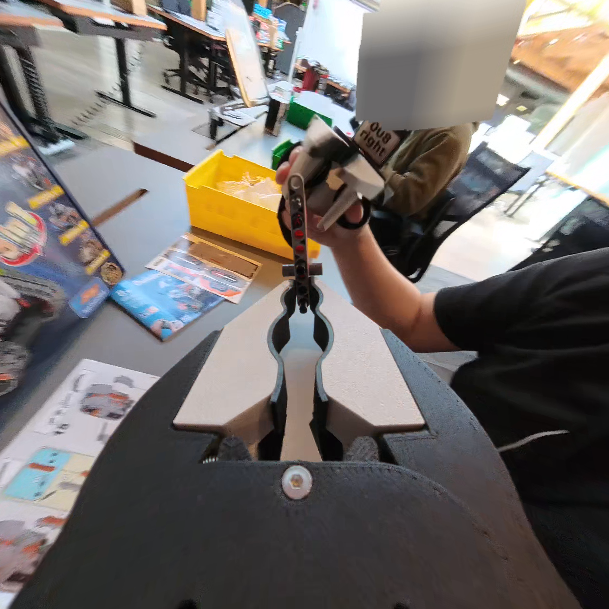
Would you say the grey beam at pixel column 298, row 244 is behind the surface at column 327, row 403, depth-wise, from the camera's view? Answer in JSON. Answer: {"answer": true}
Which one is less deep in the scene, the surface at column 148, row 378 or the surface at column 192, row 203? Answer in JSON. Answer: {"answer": "surface at column 148, row 378"}
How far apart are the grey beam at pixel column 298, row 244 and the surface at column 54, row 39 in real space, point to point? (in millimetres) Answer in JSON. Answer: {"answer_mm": 5535}
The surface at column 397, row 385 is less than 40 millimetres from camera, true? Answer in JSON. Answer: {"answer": false}
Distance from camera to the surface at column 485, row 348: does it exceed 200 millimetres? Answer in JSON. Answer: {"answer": true}
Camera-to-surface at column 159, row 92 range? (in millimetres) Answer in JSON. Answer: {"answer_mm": 3267}
